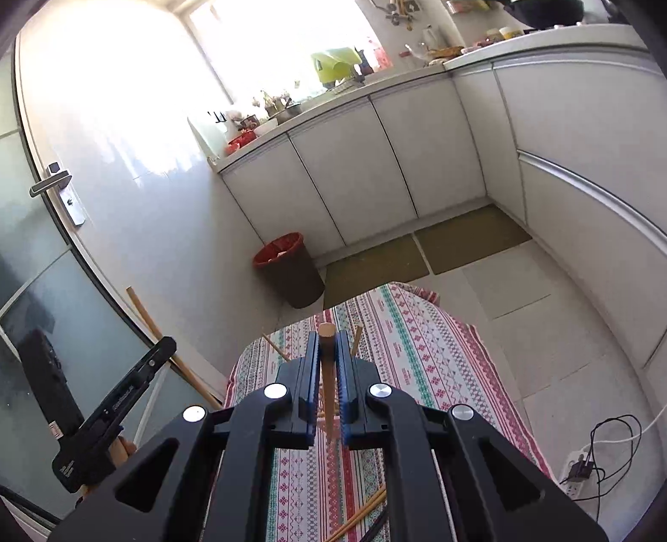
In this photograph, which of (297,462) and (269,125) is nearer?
(297,462)

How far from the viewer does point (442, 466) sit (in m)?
0.06

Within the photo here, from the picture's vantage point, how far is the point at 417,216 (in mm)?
1265

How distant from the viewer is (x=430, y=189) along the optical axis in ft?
3.86

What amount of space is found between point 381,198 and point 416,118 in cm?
42.9

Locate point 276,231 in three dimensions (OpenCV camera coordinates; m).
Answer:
(-0.294, -0.205, 1.342)

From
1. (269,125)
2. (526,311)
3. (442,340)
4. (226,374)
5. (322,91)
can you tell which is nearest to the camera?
(442,340)

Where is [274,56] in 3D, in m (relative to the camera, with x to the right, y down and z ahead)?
(-0.379, -1.429, 1.285)

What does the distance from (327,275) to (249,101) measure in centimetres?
128.0

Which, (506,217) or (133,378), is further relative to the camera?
(506,217)

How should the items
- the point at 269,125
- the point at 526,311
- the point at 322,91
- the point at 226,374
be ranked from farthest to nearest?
the point at 322,91 > the point at 269,125 > the point at 226,374 > the point at 526,311

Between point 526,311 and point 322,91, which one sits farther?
point 322,91

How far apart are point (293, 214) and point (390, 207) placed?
18.93 inches

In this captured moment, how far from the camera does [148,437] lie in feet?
1.19

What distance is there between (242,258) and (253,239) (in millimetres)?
186

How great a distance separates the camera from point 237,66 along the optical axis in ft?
4.34

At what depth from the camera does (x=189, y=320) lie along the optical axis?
0.75m

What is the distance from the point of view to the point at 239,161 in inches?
44.42

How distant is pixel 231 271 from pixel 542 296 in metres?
1.20

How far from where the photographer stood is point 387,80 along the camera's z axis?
34.93 inches

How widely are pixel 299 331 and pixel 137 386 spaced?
0.56 metres

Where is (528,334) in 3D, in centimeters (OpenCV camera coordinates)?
(58.8, 18.6, 61.3)

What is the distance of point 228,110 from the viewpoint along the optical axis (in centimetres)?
139.6
